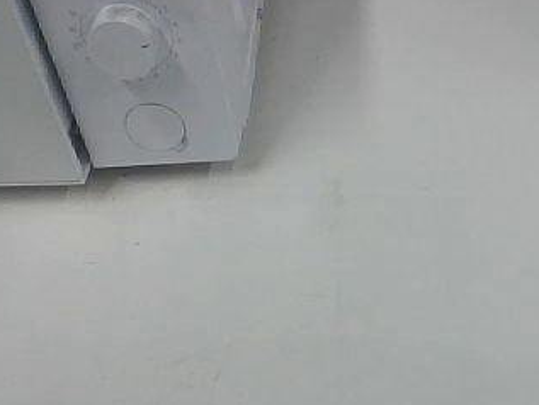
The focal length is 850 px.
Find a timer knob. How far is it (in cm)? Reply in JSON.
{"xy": [128, 38], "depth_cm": 43.5}
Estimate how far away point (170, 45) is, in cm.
45.4
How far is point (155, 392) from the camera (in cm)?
42.5
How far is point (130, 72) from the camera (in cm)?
45.1
